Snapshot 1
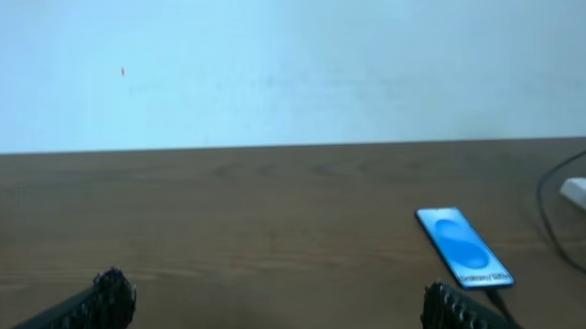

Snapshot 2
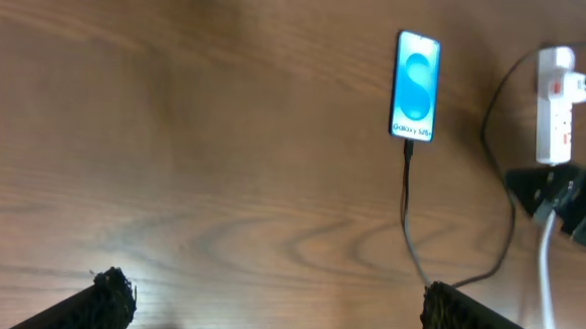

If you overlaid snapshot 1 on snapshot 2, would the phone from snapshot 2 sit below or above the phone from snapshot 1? above
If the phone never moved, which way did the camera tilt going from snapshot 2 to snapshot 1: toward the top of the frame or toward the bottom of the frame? toward the top of the frame
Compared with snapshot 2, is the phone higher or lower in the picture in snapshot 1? lower
